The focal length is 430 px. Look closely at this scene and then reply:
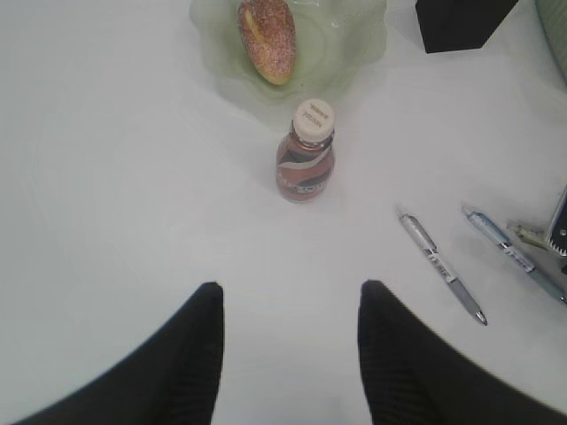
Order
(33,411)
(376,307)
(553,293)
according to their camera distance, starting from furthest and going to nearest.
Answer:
(553,293)
(33,411)
(376,307)

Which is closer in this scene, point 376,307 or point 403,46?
point 376,307

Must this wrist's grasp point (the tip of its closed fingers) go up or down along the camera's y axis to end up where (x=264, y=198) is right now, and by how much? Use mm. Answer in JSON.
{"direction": "up", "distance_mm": 32}

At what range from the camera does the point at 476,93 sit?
0.53m

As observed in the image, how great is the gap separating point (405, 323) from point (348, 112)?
443 mm

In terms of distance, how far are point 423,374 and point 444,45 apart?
1.730 ft

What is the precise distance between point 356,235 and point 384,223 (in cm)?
3.4

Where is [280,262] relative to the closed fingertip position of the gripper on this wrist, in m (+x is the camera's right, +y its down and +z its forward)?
(-0.007, 0.037, 0.347)

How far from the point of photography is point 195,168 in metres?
0.49

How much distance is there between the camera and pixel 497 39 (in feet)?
1.78

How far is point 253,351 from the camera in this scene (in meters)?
0.44

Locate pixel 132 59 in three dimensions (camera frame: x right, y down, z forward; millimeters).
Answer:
(-181, -166, 523)

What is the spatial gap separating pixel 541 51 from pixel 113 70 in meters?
0.52

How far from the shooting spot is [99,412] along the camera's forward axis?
6.4 centimetres

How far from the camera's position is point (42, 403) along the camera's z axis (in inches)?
16.84

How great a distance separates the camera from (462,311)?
459 millimetres

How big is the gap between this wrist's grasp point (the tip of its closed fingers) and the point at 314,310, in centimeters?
34.7

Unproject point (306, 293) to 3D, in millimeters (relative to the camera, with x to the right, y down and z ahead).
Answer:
(23, 100, 460)

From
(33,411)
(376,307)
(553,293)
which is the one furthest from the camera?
(553,293)

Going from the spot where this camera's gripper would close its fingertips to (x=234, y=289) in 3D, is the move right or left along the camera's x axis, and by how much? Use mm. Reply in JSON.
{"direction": "left", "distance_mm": 55}

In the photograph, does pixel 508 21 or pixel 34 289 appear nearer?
pixel 34 289

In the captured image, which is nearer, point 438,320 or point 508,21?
point 438,320

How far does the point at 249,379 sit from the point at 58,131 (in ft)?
1.13

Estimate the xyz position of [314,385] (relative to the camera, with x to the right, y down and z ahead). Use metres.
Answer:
(0.030, 0.187, 0.438)

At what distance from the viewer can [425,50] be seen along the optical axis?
537mm

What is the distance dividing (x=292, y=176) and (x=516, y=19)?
380mm

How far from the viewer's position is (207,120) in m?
0.51
